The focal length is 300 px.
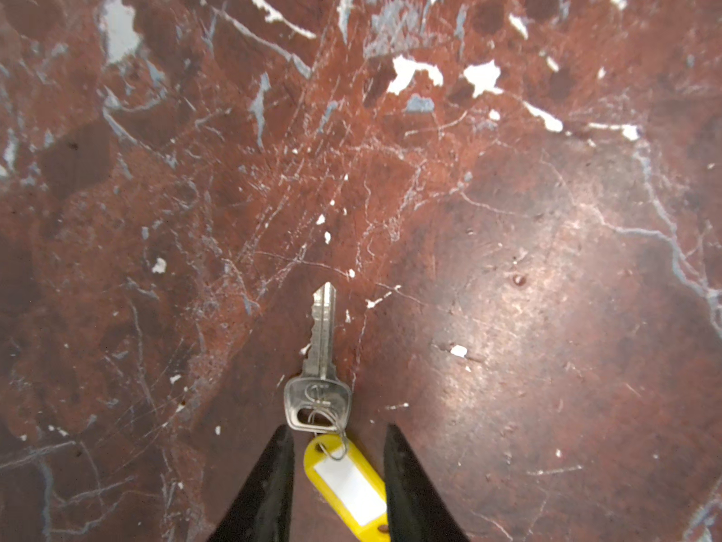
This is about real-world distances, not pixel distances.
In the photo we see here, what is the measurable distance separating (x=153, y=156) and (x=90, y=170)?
0.087 feet

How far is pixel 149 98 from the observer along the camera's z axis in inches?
4.04

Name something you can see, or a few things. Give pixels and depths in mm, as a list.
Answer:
- yellow tag (345, 485): 115 mm
- red marble tabletop (562, 305): 106 mm
- key (321, 348): 110 mm

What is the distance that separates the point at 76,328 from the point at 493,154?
0.557ft

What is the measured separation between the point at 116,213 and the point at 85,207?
0.01 meters

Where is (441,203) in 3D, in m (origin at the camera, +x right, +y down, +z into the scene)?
(0.026, -0.021, 0.104)

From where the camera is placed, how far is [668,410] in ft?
0.36

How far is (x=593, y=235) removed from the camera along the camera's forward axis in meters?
0.10

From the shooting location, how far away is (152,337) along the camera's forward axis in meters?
0.12

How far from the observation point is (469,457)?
115mm

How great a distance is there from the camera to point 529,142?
10.0 cm

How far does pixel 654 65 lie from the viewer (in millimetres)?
96

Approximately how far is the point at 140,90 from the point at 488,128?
0.12 metres

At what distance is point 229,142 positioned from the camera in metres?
0.10

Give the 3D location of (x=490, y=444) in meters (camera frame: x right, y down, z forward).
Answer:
(0.046, 0.058, 0.114)
